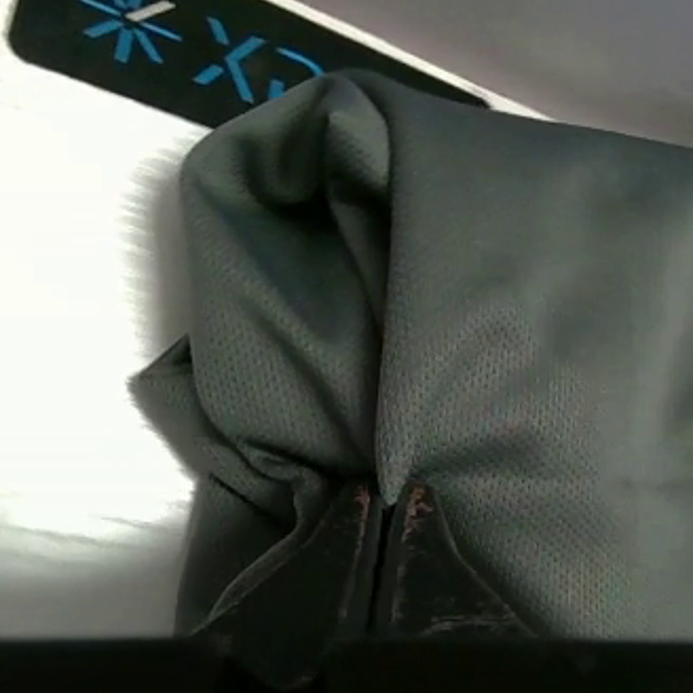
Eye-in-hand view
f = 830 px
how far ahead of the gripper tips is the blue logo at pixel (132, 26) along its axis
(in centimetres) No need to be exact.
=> 8 centimetres
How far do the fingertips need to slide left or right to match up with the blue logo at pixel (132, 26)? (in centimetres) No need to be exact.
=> Left: 5 centimetres
